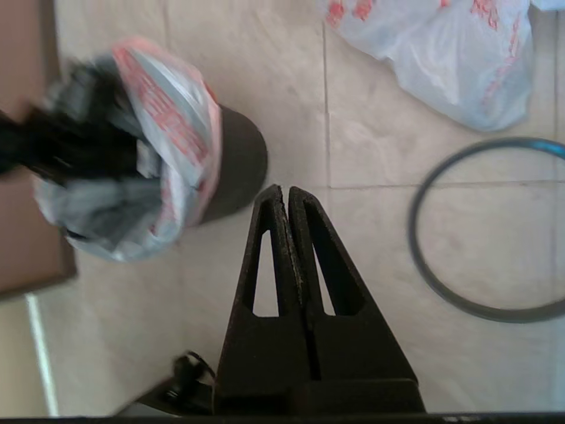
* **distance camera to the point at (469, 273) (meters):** 0.562
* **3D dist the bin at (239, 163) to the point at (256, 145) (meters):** 0.071
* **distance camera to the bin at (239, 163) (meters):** 0.569
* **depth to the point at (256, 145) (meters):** 0.625
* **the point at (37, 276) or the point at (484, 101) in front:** point at (484, 101)
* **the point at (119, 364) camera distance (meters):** 0.835
